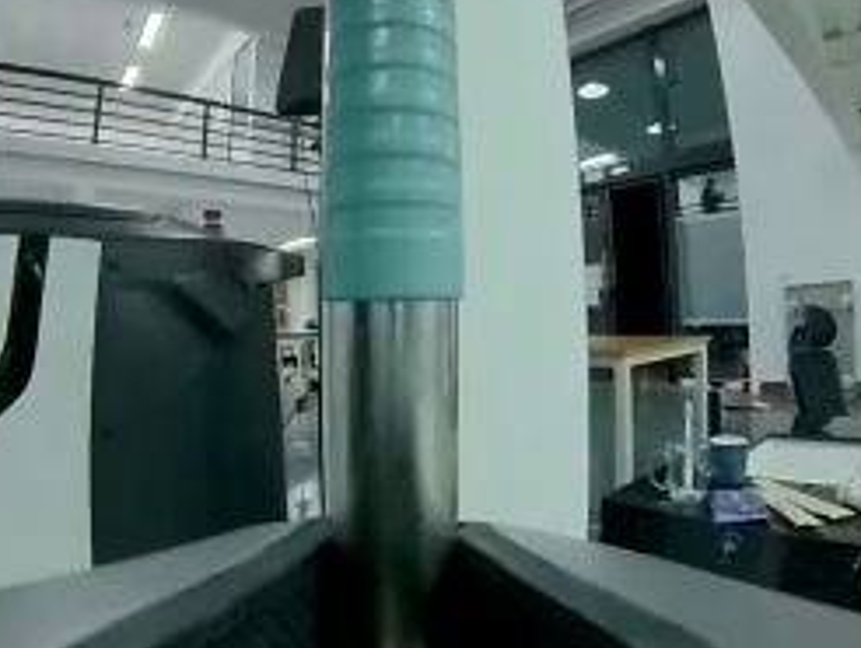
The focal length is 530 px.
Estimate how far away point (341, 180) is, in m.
0.098
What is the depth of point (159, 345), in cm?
70.1
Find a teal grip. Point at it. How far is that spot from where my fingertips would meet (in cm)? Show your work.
Where the fingertips would meet: pixel (370, 508), depth ≈ 10.7 cm
Teal grip: pixel (390, 54), depth ≈ 9.7 cm
Ahead = object depth − fingertip depth = 9.7 − 10.7 = -1.0 cm
Right of the fingertips ≈ 0.4 cm
Down from the fingertips ≈ -9.2 cm
Distance = √(ahead² + right² + down²) = √((-1.0)² + 0.4² + (-9.2)²) = 9.3 cm
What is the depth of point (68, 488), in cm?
59.5
